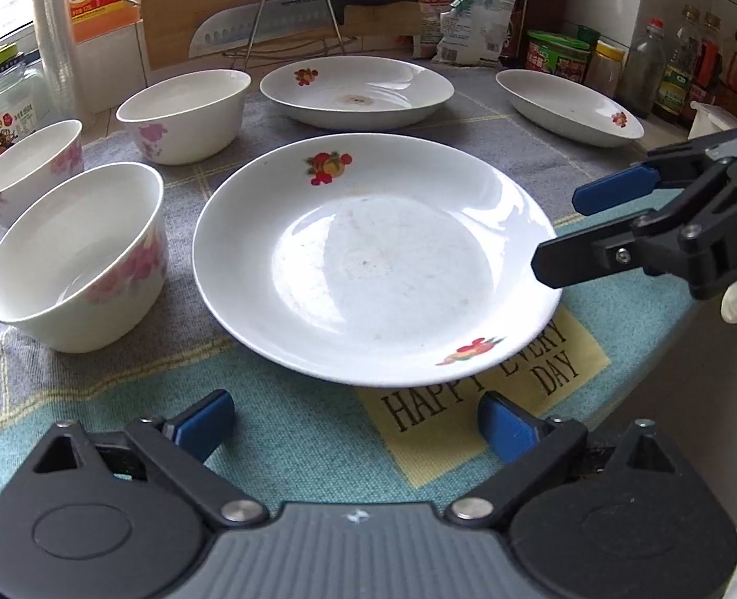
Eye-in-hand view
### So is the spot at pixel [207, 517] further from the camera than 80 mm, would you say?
No

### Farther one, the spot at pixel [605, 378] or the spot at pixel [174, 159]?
The spot at pixel [174, 159]

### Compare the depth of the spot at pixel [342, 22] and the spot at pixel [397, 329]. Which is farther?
The spot at pixel [342, 22]

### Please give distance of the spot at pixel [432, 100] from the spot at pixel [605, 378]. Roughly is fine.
Roughly 288 mm

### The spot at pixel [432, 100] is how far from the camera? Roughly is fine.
Roughly 336 mm

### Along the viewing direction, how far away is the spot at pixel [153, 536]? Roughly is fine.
Roughly 48 mm

